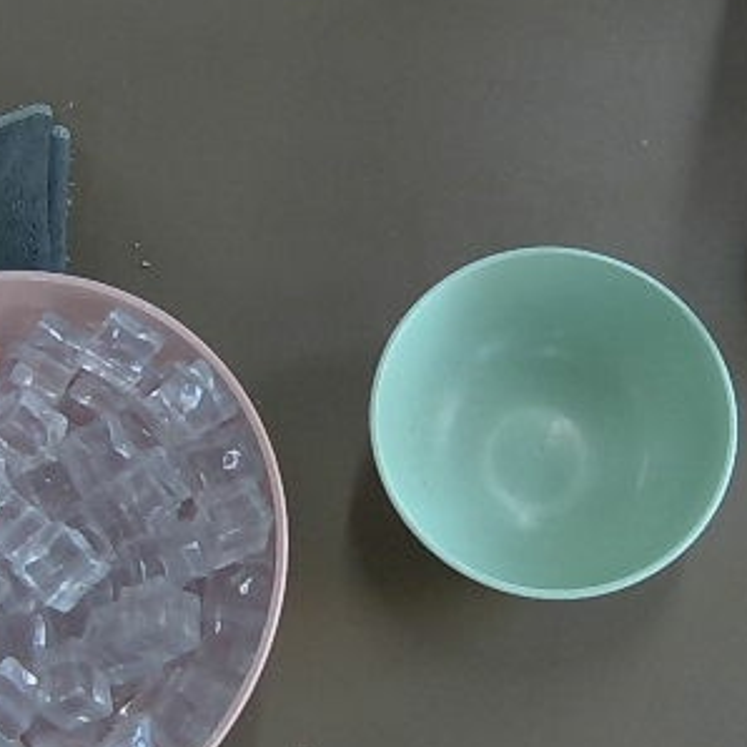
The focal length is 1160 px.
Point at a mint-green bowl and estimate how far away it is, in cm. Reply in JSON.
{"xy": [550, 397], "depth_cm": 47.3}
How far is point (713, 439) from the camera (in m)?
0.429
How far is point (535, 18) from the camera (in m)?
0.535
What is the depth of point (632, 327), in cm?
45.1
